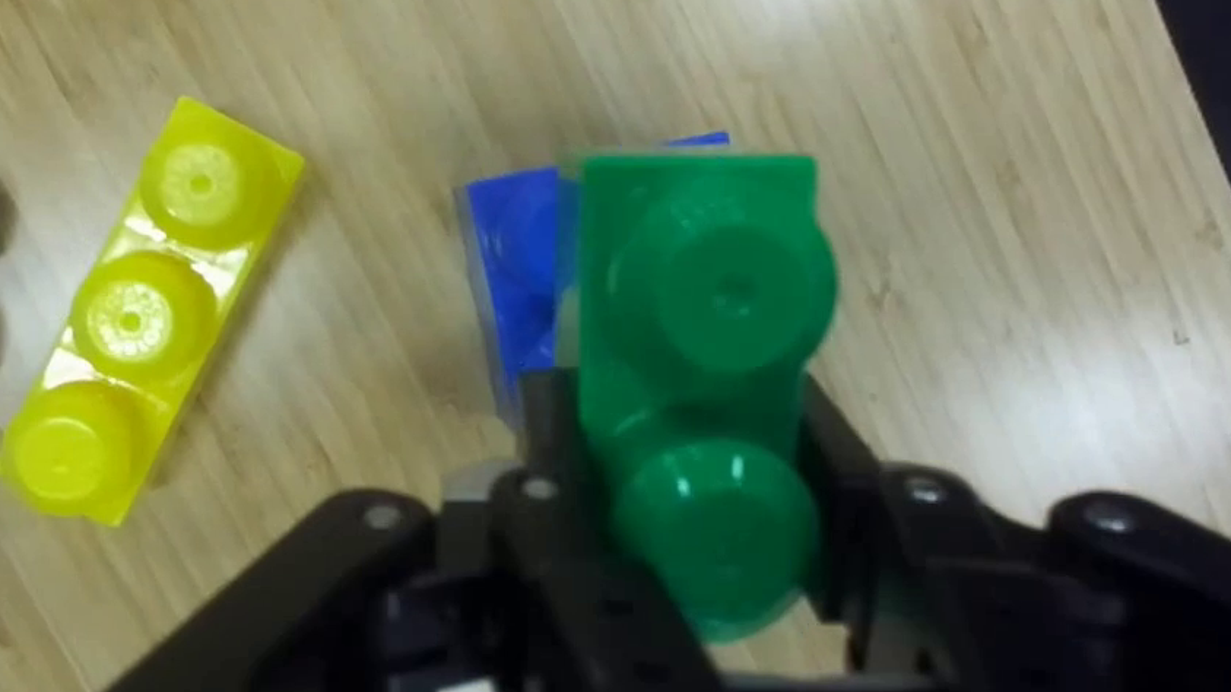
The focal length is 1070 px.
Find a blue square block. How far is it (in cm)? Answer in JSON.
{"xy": [511, 203], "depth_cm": 23.8}
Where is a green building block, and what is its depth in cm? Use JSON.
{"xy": [706, 273], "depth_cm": 12.8}
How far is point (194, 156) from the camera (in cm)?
22.0
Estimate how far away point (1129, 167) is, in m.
0.303
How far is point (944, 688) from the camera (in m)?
0.093
